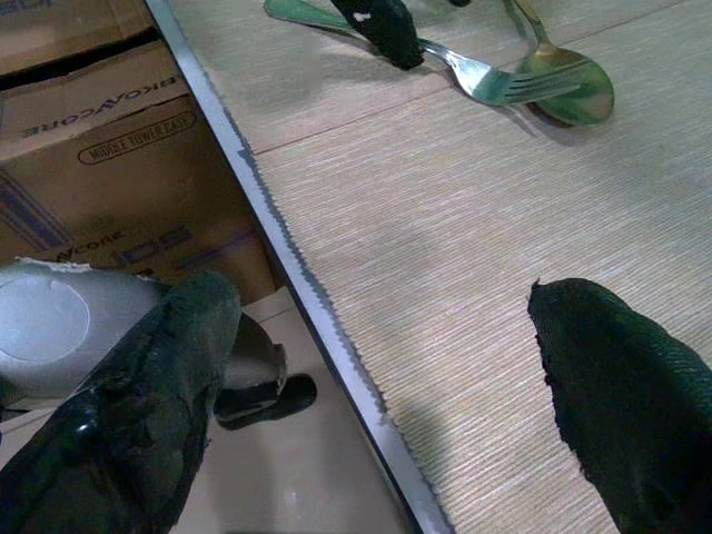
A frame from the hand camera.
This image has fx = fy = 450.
Estimate depth: the mat at (423, 246).
Answer: It's roughly 18.3 centimeters from the lens.
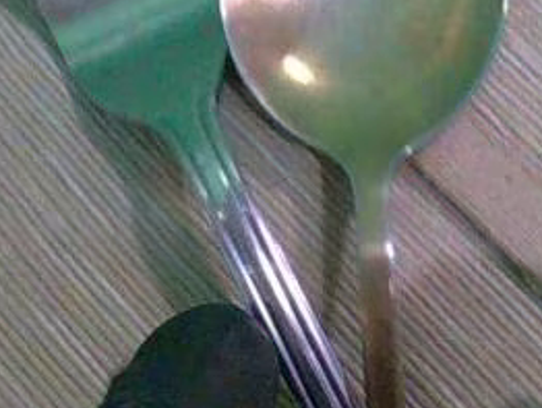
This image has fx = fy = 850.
Estimate depth: the fork at (139, 40).
Answer: It's roughly 12.2 centimeters from the lens.
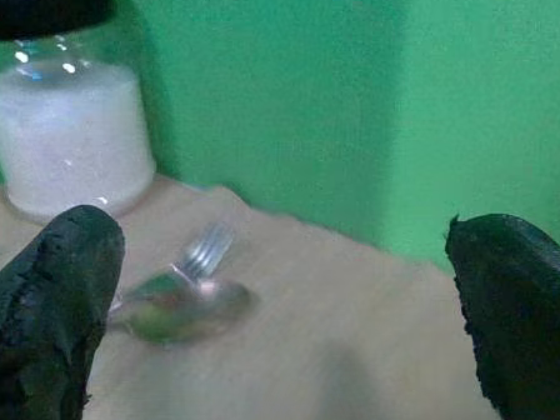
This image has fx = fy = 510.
Estimate depth: the spoon at (180, 309).
Answer: It's roughly 28.1 centimeters from the lens.
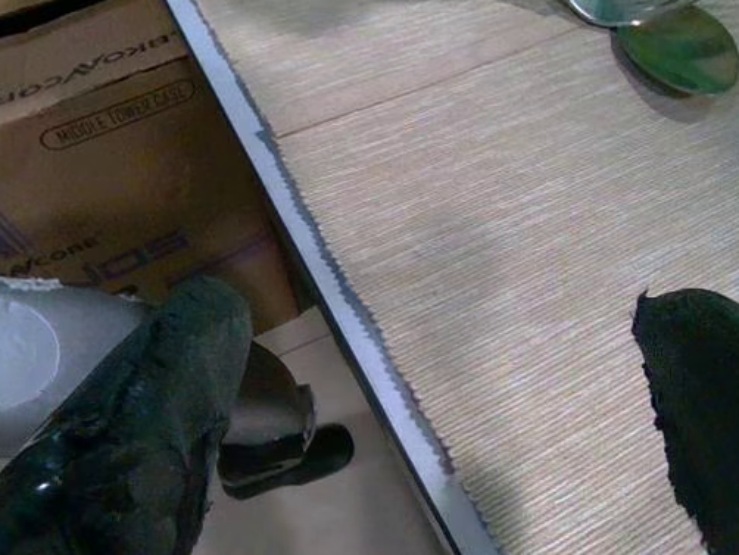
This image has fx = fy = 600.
Estimate depth: the cardboard box at (68, 142).
Answer: It's roughly 50.8 centimeters from the lens.
